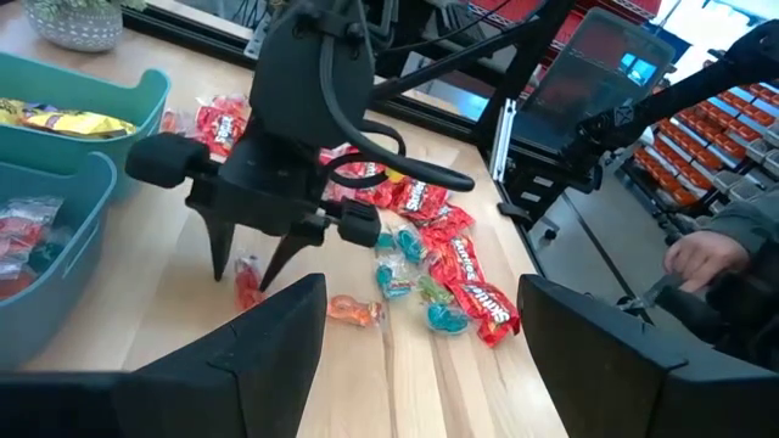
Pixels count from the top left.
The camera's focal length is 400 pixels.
wrist-cam end effector alignment to the red candy at (482, 299) ... 8.3cm to the right, 16.2cm down
TCP correction for the dark teal bin at (37, 310) ... 20.1cm to the left, 6.1cm down
forward gap from fingertips along the tool axis to the dark teal bin at (37, 310) ... 8.3cm
axial distance tip to the red candy at (482, 299) ... 26.4cm
